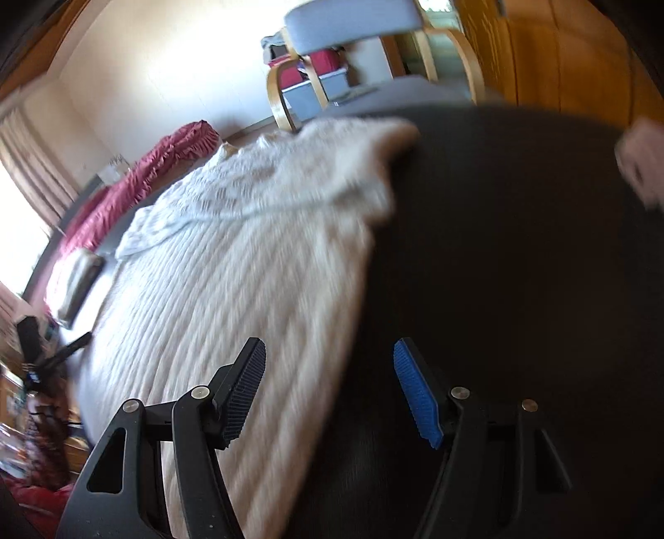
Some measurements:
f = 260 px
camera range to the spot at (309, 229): 19.8 cm
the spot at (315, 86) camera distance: 76.2 cm
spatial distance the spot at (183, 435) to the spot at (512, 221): 21.9 cm
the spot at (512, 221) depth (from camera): 15.0 cm
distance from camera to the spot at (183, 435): 5.1 cm
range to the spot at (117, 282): 32.3 cm
